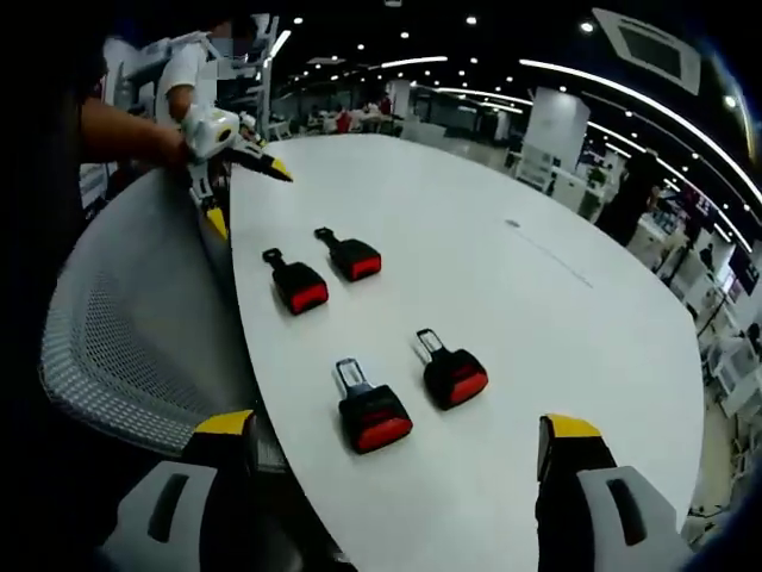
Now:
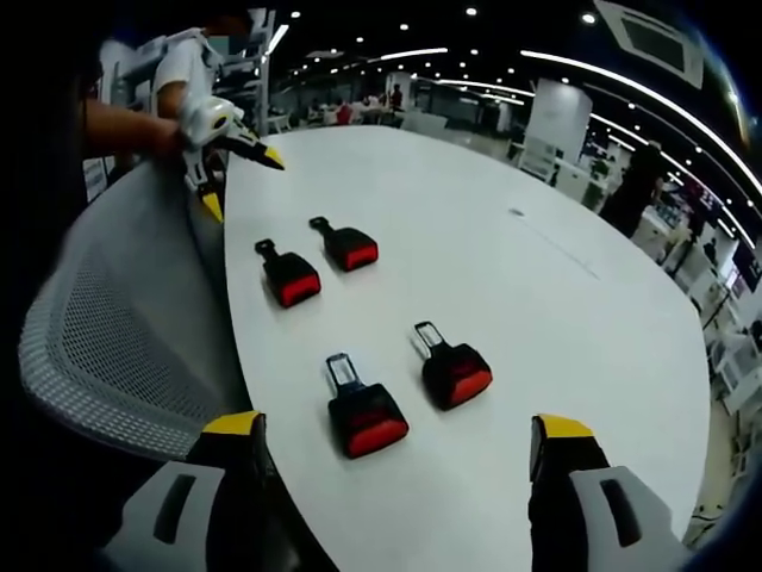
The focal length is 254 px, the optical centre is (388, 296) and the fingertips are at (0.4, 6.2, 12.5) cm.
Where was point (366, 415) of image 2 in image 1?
[373, 414]
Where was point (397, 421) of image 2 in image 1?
[402, 419]
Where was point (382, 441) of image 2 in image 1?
[389, 438]
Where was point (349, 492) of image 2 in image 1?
[358, 485]
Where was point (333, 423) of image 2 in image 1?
[343, 422]
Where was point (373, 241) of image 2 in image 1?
[377, 252]
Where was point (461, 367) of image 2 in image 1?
[459, 370]
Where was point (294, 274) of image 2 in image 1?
[303, 283]
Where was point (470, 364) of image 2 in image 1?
[468, 367]
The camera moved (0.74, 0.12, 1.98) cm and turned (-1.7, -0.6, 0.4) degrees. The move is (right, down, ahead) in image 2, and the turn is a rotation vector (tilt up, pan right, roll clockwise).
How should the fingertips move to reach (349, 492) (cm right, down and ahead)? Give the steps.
Match in image 1: (358, 485)
Lens distortion: too large to triangulate
Depth ≈ 14.1 cm
Right of the camera ≈ -2.8 cm
Down from the camera ≈ 14.2 cm
Offset = (right, down, depth) - fingertips = (-2.8, 14.2, 14.1) - (0.4, 6.2, 12.5) = (-3.2, 8.0, 1.6) cm
Between the fingers? no
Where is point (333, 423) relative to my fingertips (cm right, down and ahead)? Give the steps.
Match in image 1: (343, 422)
Lens distortion: too large to triangulate
Depth ≈ 17.3 cm
Right of the camera ≈ -4.2 cm
Down from the camera ≈ 9.7 cm
Offset = (right, down, depth) - fingertips = (-4.2, 9.7, 17.3) - (0.4, 6.2, 12.5) = (-4.6, 3.5, 4.8) cm
Between the fingers? no
